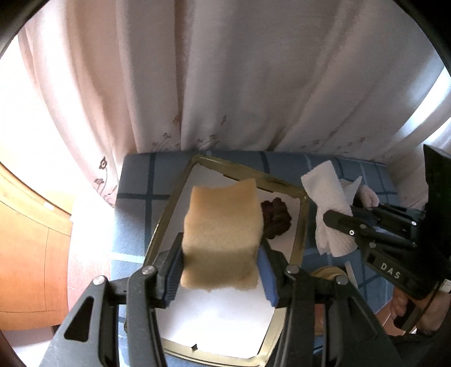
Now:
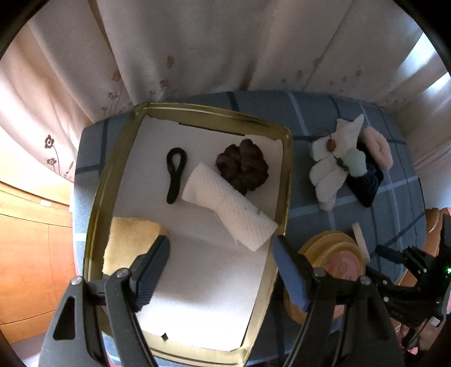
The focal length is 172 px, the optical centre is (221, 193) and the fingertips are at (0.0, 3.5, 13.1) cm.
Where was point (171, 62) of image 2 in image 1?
[224, 120]
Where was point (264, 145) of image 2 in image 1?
[287, 201]
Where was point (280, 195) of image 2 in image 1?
[295, 239]
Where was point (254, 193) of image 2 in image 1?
[278, 237]
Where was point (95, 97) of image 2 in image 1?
[152, 133]
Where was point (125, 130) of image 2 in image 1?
[183, 173]
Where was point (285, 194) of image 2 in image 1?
[301, 239]
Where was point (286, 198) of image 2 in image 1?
[302, 241]
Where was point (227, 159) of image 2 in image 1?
[263, 212]
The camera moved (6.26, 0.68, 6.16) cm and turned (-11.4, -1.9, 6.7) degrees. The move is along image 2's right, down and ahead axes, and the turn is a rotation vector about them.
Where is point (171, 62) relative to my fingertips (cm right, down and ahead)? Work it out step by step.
Same point in image 1: (224, 120)
Lens distortion: too large to triangulate
Depth ≈ 17.5 cm
Right of the camera ≈ -6.7 cm
Down from the camera ≈ -17.5 cm
From the fingertips = (right, down, depth) - fingertips = (-6.7, -17.5, 17.5) - (0.0, 3.5, 13.1) = (-6.7, -21.0, 4.4) cm
Would closing now pinch that exact spot? no
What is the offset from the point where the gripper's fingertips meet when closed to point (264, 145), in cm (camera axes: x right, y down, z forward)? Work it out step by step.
Same point in image 1: (287, 201)
Lens distortion: too large to triangulate
Depth ≈ 20.8 cm
Right of the camera ≈ 5.4 cm
Down from the camera ≈ -6.1 cm
From the fingertips = (right, down, depth) - fingertips = (5.4, -6.1, 20.8) - (0.0, 3.5, 13.1) = (5.4, -9.6, 7.7) cm
Would closing now pinch that exact spot? no
